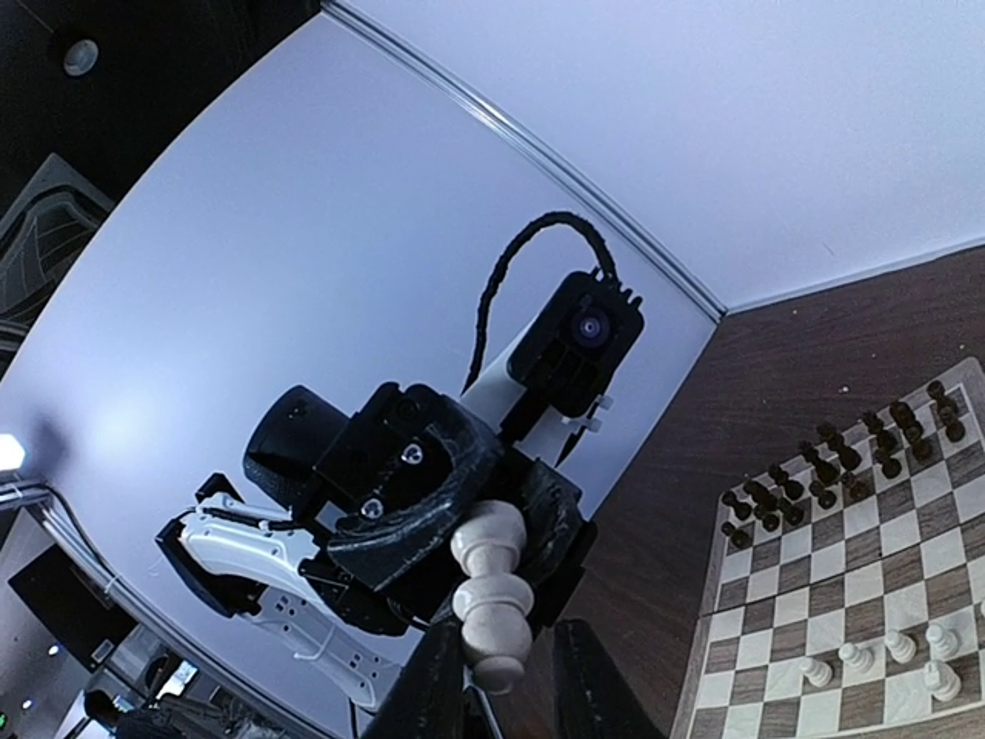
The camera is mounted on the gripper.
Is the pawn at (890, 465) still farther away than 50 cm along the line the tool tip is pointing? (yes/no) No.
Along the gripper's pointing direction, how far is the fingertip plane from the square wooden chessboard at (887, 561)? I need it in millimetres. 133 mm or so.
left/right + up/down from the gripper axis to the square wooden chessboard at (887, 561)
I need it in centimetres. Move the gripper 26.1 cm right and 14.3 cm down.
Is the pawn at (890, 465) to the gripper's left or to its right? I'd say right.
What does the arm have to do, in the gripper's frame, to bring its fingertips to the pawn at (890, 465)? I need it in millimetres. The hand-frame displacement from the fingertips to the pawn at (890, 465) is 290 mm right, 107 mm down and 194 mm forward.
